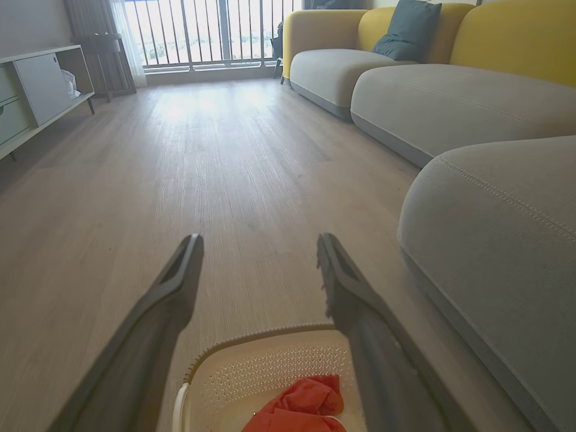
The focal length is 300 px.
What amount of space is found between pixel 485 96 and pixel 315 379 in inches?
39.79

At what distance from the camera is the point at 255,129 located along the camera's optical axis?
1748 millimetres

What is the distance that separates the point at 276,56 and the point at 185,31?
977 millimetres

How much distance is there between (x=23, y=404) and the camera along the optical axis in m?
0.499

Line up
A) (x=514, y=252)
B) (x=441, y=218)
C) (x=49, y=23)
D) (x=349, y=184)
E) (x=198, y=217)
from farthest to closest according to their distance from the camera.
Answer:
(x=49, y=23)
(x=349, y=184)
(x=198, y=217)
(x=441, y=218)
(x=514, y=252)

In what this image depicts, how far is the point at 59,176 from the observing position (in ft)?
4.098

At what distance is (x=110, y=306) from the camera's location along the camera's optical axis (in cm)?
68.5

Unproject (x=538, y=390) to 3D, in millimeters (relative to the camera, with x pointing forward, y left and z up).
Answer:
(422, -352, -247)

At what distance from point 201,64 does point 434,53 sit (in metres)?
2.417

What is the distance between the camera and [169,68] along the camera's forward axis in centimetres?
299.2

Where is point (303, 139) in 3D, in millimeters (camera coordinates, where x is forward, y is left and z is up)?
(1602, -83, 418)

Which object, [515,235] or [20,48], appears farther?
[20,48]

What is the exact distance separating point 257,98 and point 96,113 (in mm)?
1252

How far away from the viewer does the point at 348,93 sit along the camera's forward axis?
1.711 meters

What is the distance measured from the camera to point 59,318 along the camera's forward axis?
25.68 inches

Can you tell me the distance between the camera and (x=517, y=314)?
44.5 centimetres

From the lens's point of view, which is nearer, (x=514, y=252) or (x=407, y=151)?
(x=514, y=252)

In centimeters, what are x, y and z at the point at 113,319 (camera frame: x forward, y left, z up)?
(65.3, 40.2, -23.9)

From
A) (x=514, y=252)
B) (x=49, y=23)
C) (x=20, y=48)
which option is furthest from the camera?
(x=49, y=23)

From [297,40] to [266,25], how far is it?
37.53 inches

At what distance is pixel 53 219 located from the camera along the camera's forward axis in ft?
3.168

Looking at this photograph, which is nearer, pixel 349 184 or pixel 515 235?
pixel 515 235

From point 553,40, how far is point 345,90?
91.5 centimetres
